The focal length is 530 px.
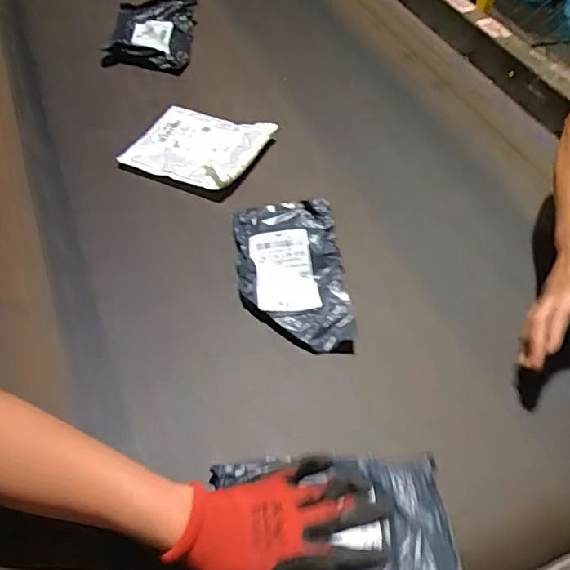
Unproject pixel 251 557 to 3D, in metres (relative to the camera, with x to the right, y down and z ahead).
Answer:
(-0.027, 0.223, 0.431)

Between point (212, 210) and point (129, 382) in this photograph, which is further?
point (212, 210)

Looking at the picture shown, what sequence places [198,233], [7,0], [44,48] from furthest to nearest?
[44,48]
[7,0]
[198,233]

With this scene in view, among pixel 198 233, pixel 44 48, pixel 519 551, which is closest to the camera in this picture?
pixel 519 551

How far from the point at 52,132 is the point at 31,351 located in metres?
0.350

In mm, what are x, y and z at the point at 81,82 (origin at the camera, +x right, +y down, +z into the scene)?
(-357, -356, 923)

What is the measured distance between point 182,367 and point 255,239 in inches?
7.40

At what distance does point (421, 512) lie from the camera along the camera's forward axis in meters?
0.467

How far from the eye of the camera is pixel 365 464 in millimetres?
508

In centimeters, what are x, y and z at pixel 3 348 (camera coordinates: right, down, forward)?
(-35.5, 8.0, 66.4)

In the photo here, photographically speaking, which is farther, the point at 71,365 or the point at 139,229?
the point at 139,229

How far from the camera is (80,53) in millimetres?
1183

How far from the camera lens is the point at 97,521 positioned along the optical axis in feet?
1.385

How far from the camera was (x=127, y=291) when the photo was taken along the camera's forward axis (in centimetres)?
71.6

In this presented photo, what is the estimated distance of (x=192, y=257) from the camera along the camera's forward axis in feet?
2.365

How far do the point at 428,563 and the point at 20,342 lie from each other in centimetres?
52.8

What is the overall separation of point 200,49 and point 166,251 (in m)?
0.527

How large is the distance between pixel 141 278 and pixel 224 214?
144 mm

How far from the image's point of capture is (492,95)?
3.455 feet

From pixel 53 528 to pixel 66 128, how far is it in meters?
0.584

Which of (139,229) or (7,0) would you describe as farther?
(7,0)

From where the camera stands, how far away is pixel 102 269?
0.714 metres

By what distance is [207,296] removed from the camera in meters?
0.680
